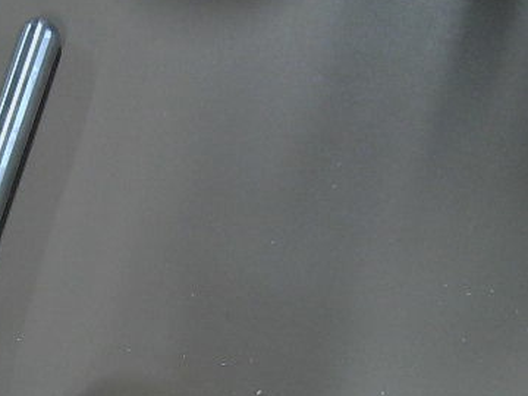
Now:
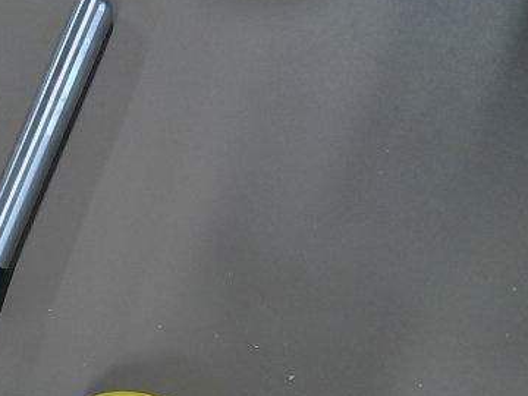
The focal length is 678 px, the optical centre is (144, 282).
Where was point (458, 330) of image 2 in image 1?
[416, 338]
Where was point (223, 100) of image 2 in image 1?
[175, 121]
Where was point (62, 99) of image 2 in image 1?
[15, 128]
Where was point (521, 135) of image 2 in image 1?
[467, 142]
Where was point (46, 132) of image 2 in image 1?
[1, 163]
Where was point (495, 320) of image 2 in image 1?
[451, 326]
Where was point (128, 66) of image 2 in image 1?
[78, 91]
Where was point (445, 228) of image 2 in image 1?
[398, 238]
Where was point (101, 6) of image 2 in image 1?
[48, 33]
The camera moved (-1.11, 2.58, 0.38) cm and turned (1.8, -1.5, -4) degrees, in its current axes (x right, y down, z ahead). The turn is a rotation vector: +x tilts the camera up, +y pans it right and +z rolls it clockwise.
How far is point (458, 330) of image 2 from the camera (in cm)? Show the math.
Same point in image 1: (416, 338)
Lens distortion: small
With the camera's turn undone = (416, 338) rotated by (-1.8, 1.5, 4) degrees = (432, 380)
Parallax in y = 380 - 330 = 50 px
Pixels from centre = 380 - 282 = 98 px
Depth = (focal length · move down - pixels from centre · move ahead) / parallax = (678 · 2.58 - 98 · 0.38) / 50 = (1749.24 - 37.24) / 50 = 1712 / 50 = 34.2 cm
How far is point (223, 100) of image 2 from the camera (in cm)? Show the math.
Same point in image 1: (175, 121)
Lens distortion: small
With the camera's turn undone = (175, 121) rotated by (-1.8, 1.5, 4) degrees = (203, 146)
Parallax in y = 146 - 100 = 46 px
Pixels from centre = 146 - 282 = -136 px
Depth = (focal length · move down - pixels from centre · move ahead) / parallax = (678 · 2.58 - (-136) · 0.38) / 46 = (1749.24 - (-51.68)) / 46 = 1800.92 / 46 = 39.2 cm
